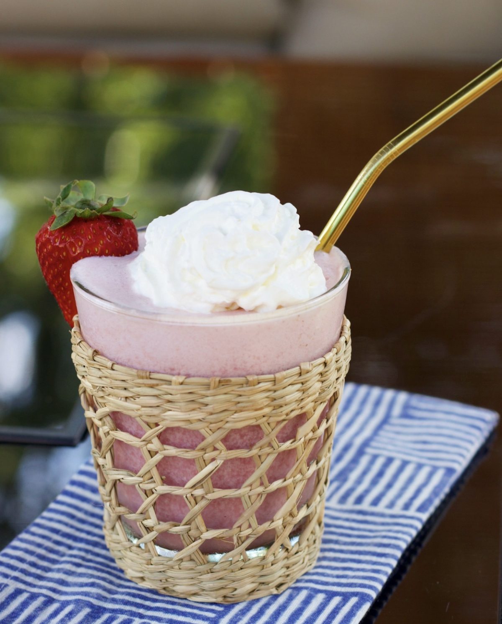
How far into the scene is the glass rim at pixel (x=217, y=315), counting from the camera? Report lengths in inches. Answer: 15.2
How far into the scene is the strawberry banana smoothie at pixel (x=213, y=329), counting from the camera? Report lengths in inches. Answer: 15.1
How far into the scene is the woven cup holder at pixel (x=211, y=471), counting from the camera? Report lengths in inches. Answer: 15.8
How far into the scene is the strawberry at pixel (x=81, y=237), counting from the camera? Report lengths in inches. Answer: 16.7
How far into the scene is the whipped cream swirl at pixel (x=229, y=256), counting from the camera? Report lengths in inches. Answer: 15.5
